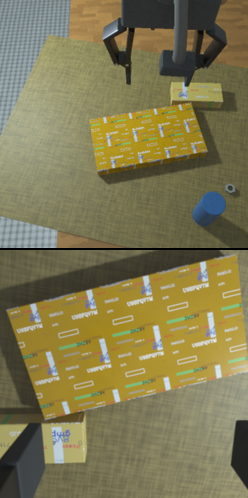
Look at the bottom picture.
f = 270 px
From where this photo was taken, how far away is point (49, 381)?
Approximately 26 centimetres.

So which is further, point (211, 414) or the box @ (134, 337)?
Point (211, 414) is the farther one.

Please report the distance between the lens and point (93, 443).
31 centimetres, roughly.

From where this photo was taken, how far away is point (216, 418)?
Somewhere near 31 centimetres.

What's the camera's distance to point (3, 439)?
28 centimetres.

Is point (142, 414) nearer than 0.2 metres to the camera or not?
No

